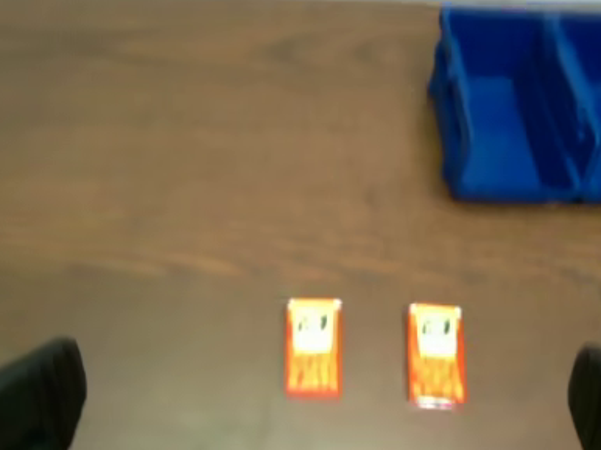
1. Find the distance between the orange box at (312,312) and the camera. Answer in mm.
352 mm.
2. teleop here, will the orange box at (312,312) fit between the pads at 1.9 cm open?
No.
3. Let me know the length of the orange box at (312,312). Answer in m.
0.063 m.
